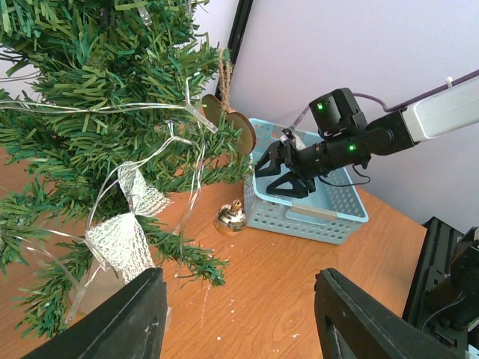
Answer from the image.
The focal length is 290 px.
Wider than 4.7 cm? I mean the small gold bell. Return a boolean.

false

